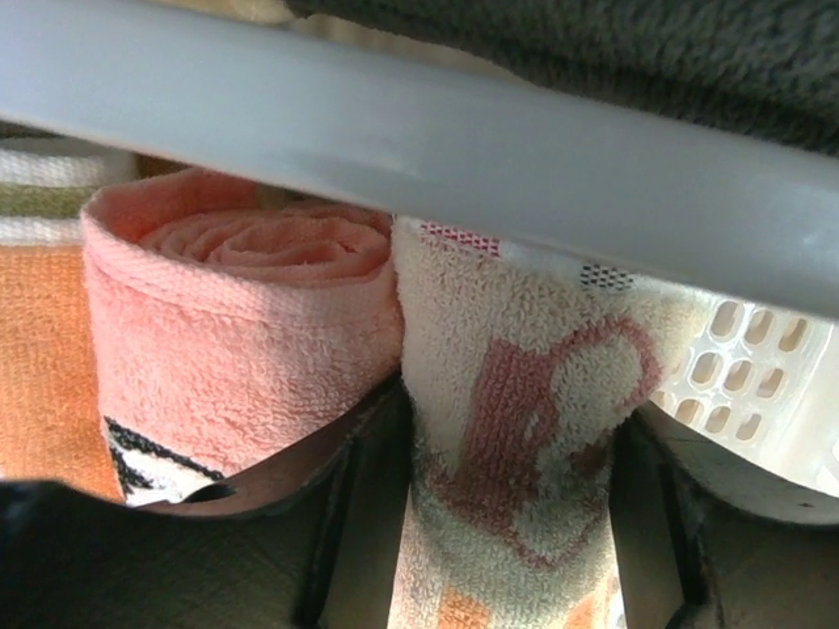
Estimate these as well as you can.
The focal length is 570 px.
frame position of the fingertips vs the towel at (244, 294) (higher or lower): Lower
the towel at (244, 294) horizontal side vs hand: Left
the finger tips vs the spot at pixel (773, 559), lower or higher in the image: Higher
